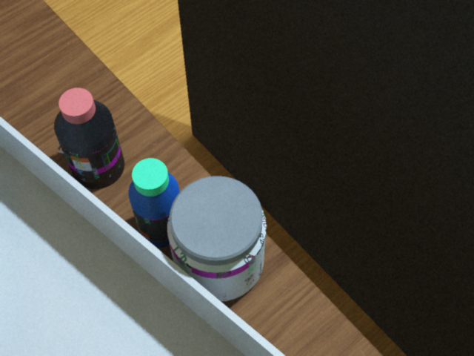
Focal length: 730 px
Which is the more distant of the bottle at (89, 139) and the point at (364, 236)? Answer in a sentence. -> Seen from the camera, of the bottle at (89, 139) and the point at (364, 236) the further one is the point at (364, 236).
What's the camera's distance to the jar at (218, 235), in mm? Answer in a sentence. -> The range from the camera to the jar at (218, 235) is 601 millimetres.
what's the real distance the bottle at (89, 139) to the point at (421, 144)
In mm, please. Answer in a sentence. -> Measured in 3D, the distance from the bottle at (89, 139) to the point at (421, 144) is 407 millimetres.
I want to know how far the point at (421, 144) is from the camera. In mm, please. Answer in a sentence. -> The z-distance from the camera to the point at (421, 144) is 865 millimetres.
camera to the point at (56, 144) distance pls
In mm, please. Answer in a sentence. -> The distance between the camera and the point at (56, 144) comes out to 759 millimetres.
